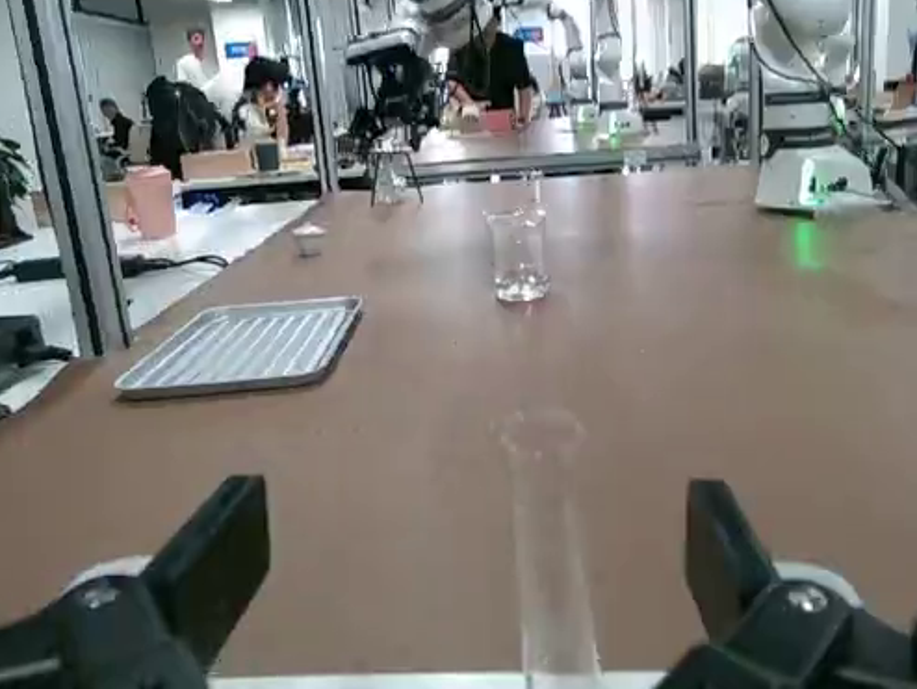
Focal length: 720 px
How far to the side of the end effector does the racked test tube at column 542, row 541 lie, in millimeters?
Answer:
18 mm right
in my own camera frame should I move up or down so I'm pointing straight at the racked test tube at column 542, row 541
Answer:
down
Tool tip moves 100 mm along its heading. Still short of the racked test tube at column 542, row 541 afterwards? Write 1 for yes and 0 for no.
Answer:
1
